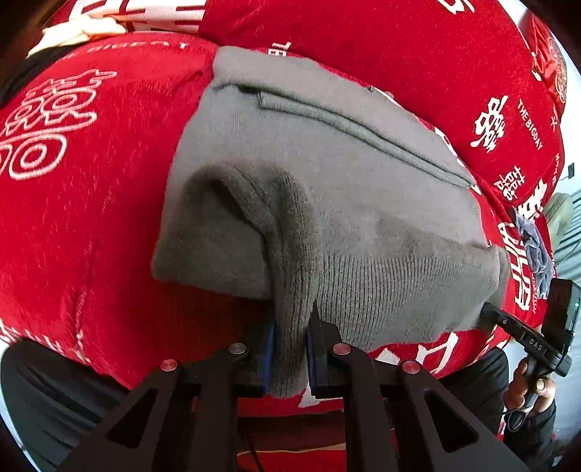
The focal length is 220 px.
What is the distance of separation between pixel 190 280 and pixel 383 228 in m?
0.13

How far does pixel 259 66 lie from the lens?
7.53 inches

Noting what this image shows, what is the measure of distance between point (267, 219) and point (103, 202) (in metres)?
0.12

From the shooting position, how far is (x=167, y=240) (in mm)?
106

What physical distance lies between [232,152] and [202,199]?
0.05 metres

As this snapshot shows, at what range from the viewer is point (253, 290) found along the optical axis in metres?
0.11

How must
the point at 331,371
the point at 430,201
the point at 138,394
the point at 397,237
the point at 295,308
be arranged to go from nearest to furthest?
1. the point at 138,394
2. the point at 331,371
3. the point at 295,308
4. the point at 397,237
5. the point at 430,201

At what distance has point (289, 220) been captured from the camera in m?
0.11

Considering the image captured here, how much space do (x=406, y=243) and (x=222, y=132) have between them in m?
0.16

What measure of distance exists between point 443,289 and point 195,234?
0.598ft

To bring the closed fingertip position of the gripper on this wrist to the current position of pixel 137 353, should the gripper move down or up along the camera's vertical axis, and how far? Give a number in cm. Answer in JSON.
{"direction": "down", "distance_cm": 3.1}

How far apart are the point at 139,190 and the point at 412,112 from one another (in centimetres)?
54.9

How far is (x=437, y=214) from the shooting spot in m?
0.21

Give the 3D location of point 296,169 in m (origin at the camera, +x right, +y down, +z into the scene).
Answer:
(0.003, -0.057, 0.155)

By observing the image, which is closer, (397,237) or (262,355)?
(262,355)

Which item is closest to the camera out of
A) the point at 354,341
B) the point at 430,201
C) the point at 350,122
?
the point at 354,341

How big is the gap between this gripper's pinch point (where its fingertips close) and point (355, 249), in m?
0.05

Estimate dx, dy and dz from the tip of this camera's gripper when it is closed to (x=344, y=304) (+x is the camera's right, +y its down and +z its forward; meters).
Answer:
(0.031, -0.002, -0.005)

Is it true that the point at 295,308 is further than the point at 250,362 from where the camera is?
Yes

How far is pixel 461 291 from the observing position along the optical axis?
0.519ft

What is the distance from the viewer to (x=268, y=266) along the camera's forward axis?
0.11 meters

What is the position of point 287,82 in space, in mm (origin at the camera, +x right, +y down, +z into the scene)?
(-5, -167, 181)

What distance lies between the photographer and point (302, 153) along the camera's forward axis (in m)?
0.16

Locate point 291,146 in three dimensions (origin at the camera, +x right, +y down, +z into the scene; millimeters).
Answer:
(0, -79, 162)

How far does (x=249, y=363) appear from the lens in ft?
0.24

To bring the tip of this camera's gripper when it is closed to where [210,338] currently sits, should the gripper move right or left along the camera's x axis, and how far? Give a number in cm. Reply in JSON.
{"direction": "left", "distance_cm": 4.7}
